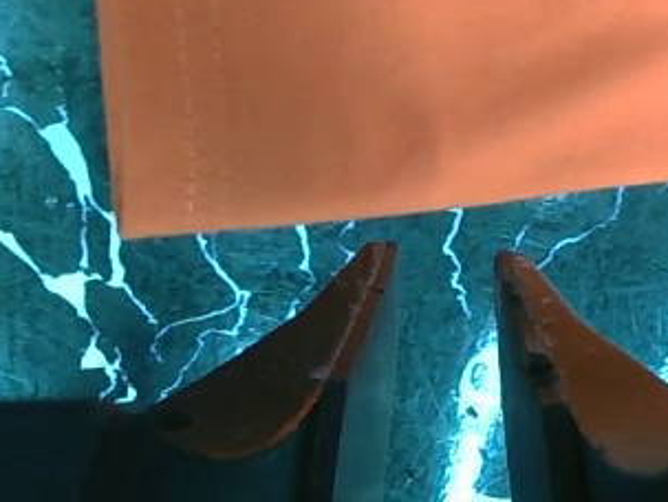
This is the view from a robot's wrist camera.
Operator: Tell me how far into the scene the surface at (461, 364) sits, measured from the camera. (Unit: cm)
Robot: ~22.8cm
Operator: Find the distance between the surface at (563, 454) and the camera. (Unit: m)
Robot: ~0.078m
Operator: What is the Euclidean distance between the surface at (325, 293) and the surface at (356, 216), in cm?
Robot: ~6.4cm
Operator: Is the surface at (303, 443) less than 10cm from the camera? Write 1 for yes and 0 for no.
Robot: 1
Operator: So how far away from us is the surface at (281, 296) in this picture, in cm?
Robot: ~20.2cm
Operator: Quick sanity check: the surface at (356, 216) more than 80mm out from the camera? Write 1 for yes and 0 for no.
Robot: 1
